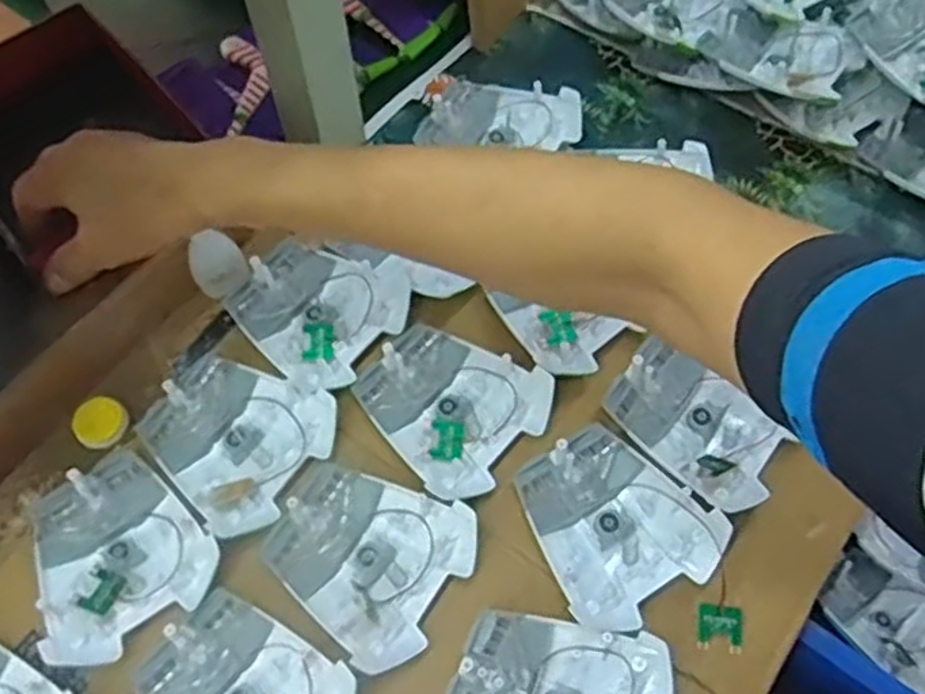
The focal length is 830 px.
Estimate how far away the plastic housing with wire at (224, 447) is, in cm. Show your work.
Edges: (178, 490), (316, 379)
Real size: about 10.9 cm
Size in the image = sqrt((316 - 178)^2 + (490 - 379)^2) = 177 px
Depth = focal length * real size / size in the image = 830 * 10.9 / 177 = 51.1 cm
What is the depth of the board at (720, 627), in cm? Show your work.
Edges: (731, 606), (731, 652)
Real size: about 2.6 cm
Size in the image = 652 - 606 = 46 px
Depth = focal length * real size / size in the image = 830 * 2.6 / 46 = 46.9 cm
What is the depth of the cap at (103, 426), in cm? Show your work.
Edges: (71, 422), (129, 422)
Real size: about 3.7 cm
Size in the image = 129 - 71 = 58 px
Depth = focal length * real size / size in the image = 830 * 3.7 / 58 = 52.9 cm
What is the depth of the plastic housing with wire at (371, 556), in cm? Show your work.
Edges: (464, 503), (360, 671)
Real size: about 11.4 cm
Size in the image = sqrt((464 - 360)^2 + (671 - 503)^2) = 198 px
Depth = focal length * real size / size in the image = 830 * 11.4 / 198 = 47.8 cm
